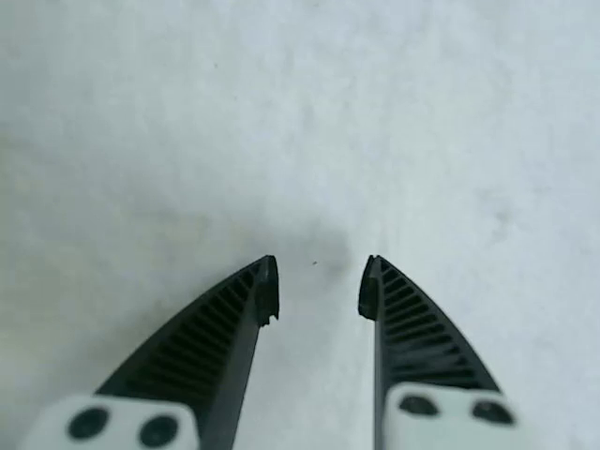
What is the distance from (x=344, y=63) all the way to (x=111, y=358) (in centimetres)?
11.2

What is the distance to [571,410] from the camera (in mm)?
161

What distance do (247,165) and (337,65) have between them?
4.2 cm

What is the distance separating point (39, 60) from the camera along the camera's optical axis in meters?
0.112

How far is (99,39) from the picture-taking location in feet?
0.378

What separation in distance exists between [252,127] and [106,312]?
2.68 inches

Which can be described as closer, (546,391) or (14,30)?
(14,30)

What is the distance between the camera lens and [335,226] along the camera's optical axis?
0.134 m

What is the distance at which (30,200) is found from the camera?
0.114 metres

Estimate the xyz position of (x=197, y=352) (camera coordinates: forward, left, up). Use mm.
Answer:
(88, 23, -26)

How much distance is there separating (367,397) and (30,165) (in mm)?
123

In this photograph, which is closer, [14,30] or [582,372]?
[14,30]

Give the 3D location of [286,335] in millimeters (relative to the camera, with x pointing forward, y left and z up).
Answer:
(134, 7, -35)

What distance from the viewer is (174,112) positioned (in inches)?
4.75

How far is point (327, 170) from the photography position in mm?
132

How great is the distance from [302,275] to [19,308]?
80 millimetres

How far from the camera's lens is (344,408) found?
5.53 inches

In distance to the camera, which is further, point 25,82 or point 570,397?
point 570,397

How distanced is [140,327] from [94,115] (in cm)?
6.1

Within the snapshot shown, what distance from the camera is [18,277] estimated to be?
115 millimetres

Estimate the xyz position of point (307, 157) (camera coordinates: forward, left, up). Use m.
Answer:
(0.131, 0.001, 0.021)
